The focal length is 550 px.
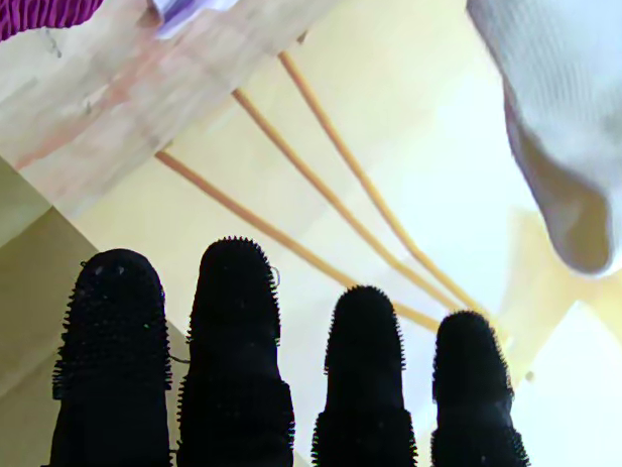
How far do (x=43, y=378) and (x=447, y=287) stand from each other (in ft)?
1.377

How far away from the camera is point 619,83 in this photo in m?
0.135

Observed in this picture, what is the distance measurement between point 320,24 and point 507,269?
13.06 inches

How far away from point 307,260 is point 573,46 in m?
0.444

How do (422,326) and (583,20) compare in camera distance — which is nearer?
(583,20)

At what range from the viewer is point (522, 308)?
0.580 meters

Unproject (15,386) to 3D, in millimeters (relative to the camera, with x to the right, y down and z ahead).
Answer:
(-126, 67, 246)

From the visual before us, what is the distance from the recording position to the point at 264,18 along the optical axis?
0.463 metres

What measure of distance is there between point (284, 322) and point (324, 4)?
1.015 feet

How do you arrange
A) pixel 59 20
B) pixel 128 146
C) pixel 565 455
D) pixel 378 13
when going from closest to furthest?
pixel 59 20 → pixel 128 146 → pixel 565 455 → pixel 378 13

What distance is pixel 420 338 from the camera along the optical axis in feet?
1.799

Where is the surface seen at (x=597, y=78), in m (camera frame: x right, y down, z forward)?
(0.071, -0.039, 0.134)

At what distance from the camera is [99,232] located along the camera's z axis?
20.93 inches

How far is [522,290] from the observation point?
0.590 m

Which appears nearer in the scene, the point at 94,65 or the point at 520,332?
the point at 94,65

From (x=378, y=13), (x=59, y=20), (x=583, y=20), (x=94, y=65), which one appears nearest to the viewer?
(x=583, y=20)

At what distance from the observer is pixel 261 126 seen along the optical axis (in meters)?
0.577

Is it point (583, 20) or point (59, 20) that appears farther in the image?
point (59, 20)

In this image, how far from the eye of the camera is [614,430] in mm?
551

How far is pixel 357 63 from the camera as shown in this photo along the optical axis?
0.609 meters

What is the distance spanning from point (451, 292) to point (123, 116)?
356 mm

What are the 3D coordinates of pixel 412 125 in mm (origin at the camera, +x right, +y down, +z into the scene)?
(115, -118, 617)

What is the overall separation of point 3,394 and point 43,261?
0.061m
